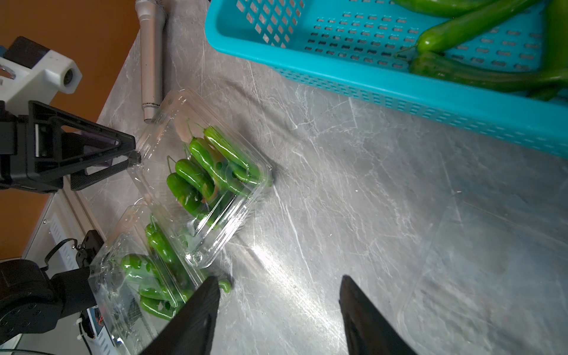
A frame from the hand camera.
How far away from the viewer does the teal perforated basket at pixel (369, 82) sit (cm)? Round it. About 12 cm.
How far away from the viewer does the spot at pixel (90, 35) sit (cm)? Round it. About 40 cm.
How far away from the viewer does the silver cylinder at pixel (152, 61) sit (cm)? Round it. About 35 cm.
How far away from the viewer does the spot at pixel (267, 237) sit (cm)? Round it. About 25 cm.
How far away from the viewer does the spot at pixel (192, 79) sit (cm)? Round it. About 34 cm.
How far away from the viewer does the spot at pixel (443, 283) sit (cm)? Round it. About 17 cm.
